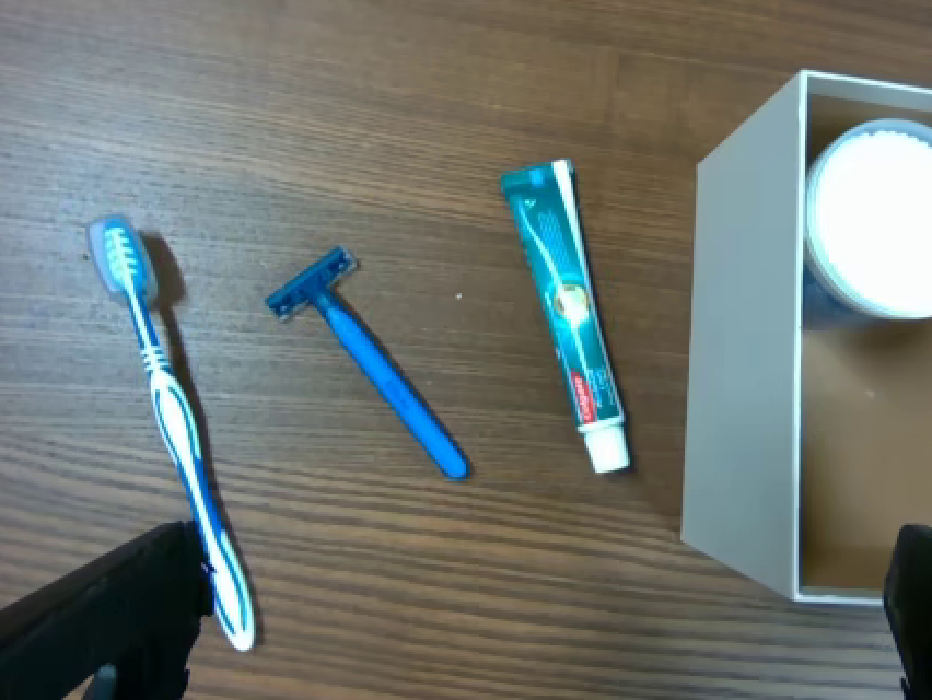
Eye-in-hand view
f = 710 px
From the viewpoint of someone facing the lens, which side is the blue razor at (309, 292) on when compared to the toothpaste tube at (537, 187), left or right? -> right
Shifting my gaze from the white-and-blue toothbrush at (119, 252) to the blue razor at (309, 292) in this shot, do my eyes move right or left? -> right
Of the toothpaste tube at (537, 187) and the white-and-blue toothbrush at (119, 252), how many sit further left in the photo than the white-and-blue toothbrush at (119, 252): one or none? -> none
